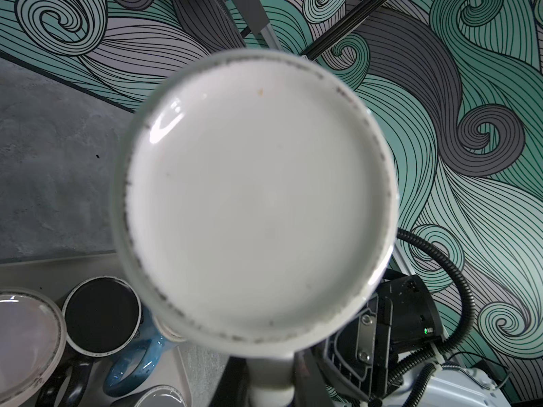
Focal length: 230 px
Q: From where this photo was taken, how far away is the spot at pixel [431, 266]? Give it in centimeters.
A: About 59.1 centimetres
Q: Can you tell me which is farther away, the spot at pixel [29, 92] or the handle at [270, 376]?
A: The spot at pixel [29, 92]
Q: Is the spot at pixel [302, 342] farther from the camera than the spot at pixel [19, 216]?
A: No
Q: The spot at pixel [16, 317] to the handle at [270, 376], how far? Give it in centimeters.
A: About 22.9 centimetres
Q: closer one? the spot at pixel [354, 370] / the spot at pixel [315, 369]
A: The spot at pixel [315, 369]
